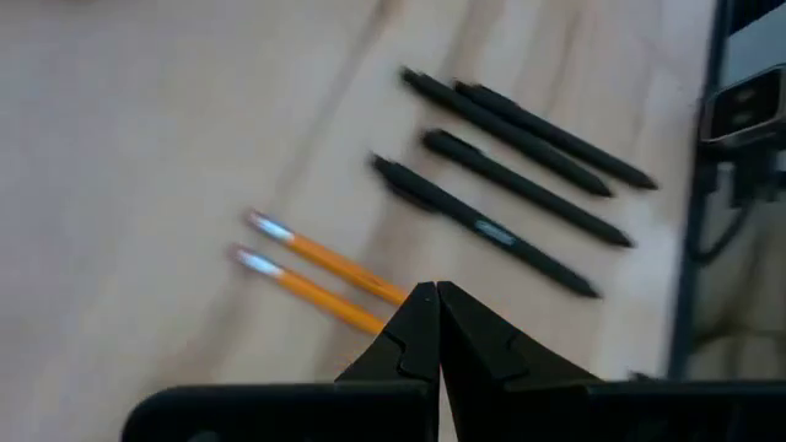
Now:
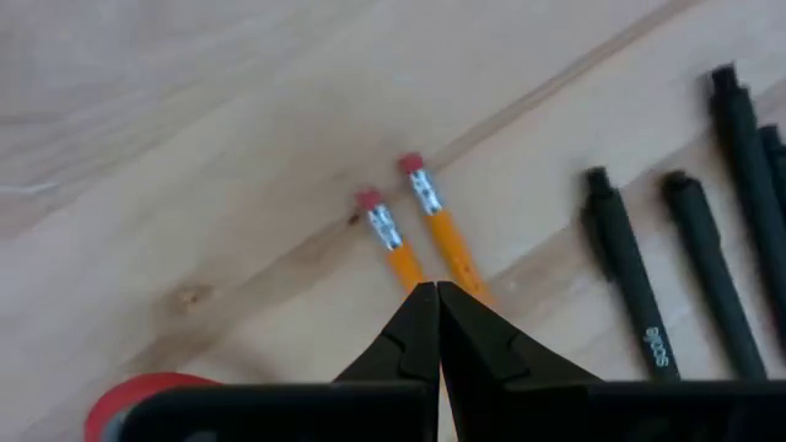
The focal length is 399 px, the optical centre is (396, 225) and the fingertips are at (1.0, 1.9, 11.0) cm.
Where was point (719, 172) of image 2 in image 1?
[452, 119]
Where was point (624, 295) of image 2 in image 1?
[449, 215]
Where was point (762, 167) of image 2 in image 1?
[470, 103]
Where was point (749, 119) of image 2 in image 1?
[440, 86]
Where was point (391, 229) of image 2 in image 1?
[267, 264]
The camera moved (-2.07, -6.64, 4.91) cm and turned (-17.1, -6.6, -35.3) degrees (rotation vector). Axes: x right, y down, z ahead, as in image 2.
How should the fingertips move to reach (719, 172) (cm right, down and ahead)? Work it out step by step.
Same point in image 1: (452, 119)
Lens distortion: small
Without the rotation = (452, 119) rotated by (17.1, 6.6, 35.3) degrees = (605, 57)
Disparity in y = 57 - 172 = -115 px
Pixels from centre = 57 - 225 = -168 px
Depth = (focal length · move down - pixels from centre · move ahead) / disparity = (399 · (-6.64) - (-168) · 4.91) / (-115) = (-2649.36 - (-824.88)) / (-115) = -1824.48 / (-115) = 15.9 cm
Right of the camera ≈ 13.1 cm
Down from the camera ≈ -2.1 cm
Offset = (right, down, depth) - fingertips = (13.1, -2.1, 15.9) - (1.0, 1.9, 11.0) = (12.1, -4.0, 4.9) cm
Is that point where the fingertips would close? no
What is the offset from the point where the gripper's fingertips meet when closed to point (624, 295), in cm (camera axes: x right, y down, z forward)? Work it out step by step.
Same point in image 1: (449, 215)
Lens distortion: small
Without the rotation = (449, 215) rotated by (17.1, 6.6, 35.3) degrees = (530, 147)
Disparity in y = 147 - 295 = -148 px
Pixels from centre = 147 - 225 = -78 px
Depth = (focal length · move down - pixels from centre · move ahead) / disparity = (399 · (-6.64) - (-78) · 4.91) / (-148) = (-2649.36 - (-382.98)) / (-148) = -2266.38 / (-148) = 15.3 cm
Right of the camera ≈ 8.9 cm
Down from the camera ≈ 2.7 cm
Offset = (right, down, depth) - fingertips = (8.9, 2.7, 15.3) - (1.0, 1.9, 11.0) = (7.9, 0.8, 4.3) cm
Is that point where the fingertips would close? no
